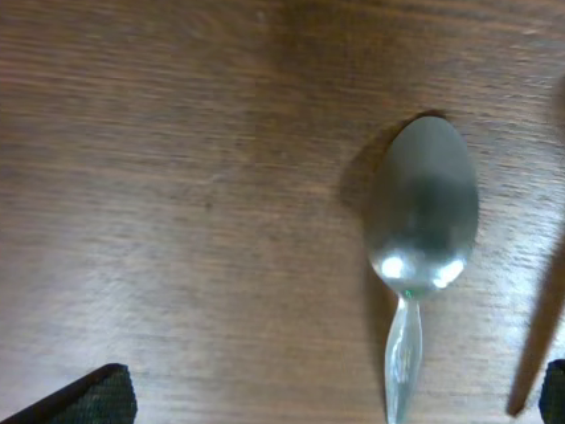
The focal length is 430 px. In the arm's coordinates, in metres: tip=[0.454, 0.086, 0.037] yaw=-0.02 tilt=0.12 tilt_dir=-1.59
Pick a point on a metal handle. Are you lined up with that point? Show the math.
Metal handle: pixel (402, 353)
Where the gripper would land: (338, 269)
Gap right in the image ≈ 0.023 m
Gap up in the image ≈ -0.037 m
Image right, in the arm's axes = (cos(yaw), sin(yaw)) = (cos(-0.02), sin(-0.02)) = (1.000, -0.020)
Image up, in the arm's axes = (-sin(yaw), cos(yaw)) = (0.020, 1.000)
Move = gap right × image right + gap up × image up = 0.023 × (1.000, -0.020) + (-0.037) × (0.020, 1.000) = (0.022, -0.037) m
New position = tip + move = (0.454, 0.086) + (0.022, -0.037) = (0.476, 0.049) m
Length of the move = √(0.022² + (-0.037)²) = 0.043 m
Lined up (within 0.02 m)? 0.043 ≥ 0.02, so no
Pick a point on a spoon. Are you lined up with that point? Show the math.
Spoon: pixel (424, 200)
Where the gripper would land: (338, 269)
Gap right in the image ≈ 0.020 m
Gap up in the image ≈ 0.031 m
Image right, in the arm's axes = (cos(yaw), sin(yaw)) = (cos(-0.02), sin(-0.02)) = (1.000, -0.020)
Image up, in the arm's axes = (-sin(yaw), cos(yaw)) = (0.020, 1.000)
Move = gap right × image right + gap up × image up = 0.020 × (1.000, -0.020) + 0.031 × (0.020, 1.000) = (0.021, 0.031) m
New position = tip + move = (0.454, 0.086) + (0.021, 0.031) = (0.475, 0.117) m
Length of the move = √(0.021² + 0.031²) = 0.037 m
Lined up (within 0.02 m)? 0.037 ≥ 0.02, so no
